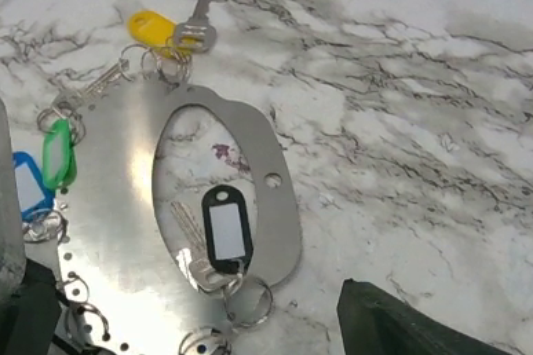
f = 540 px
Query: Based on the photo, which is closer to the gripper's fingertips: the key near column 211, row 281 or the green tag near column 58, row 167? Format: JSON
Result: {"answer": "key"}
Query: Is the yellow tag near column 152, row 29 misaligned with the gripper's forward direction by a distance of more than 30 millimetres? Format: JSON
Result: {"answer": true}
